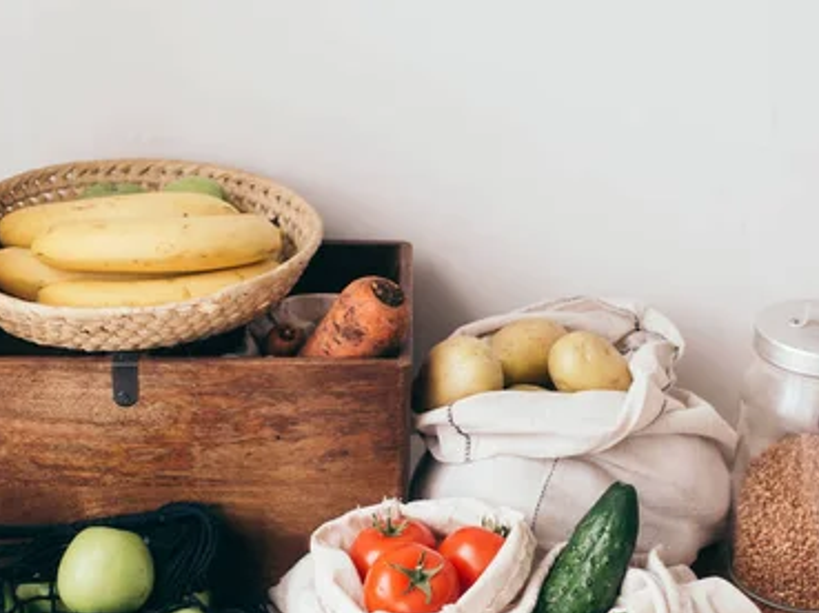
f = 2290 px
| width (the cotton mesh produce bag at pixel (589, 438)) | 0.25 metres |
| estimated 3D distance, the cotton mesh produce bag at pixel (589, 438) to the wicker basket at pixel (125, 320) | 0.36 metres |
